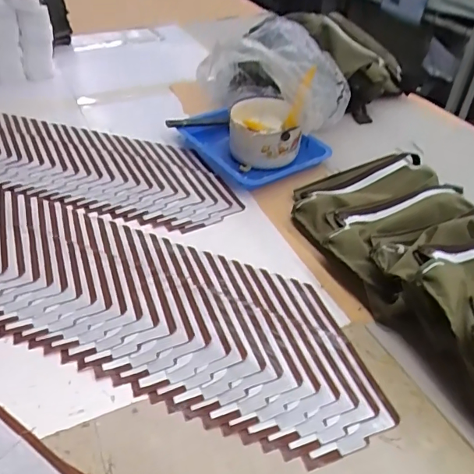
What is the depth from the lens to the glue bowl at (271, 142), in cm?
84.4
